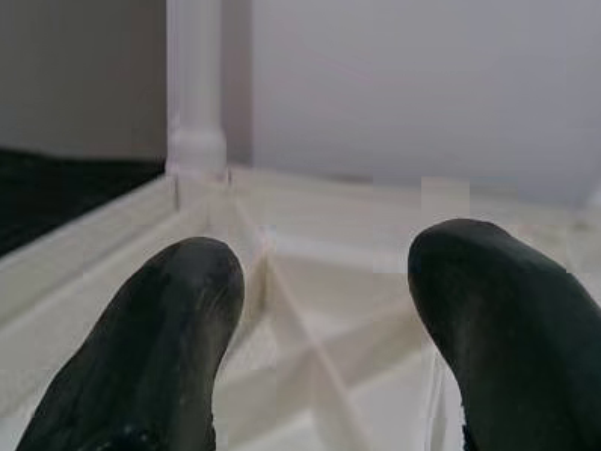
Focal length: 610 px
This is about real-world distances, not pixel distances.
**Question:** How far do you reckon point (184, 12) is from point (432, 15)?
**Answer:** 18.2 cm

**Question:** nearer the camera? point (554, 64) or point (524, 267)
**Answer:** Point (524, 267)

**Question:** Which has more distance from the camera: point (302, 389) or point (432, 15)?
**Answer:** Point (432, 15)

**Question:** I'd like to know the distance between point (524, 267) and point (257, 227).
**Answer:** 33.6 cm

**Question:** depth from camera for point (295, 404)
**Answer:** 24.2 cm

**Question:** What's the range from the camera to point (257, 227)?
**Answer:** 40.9 cm

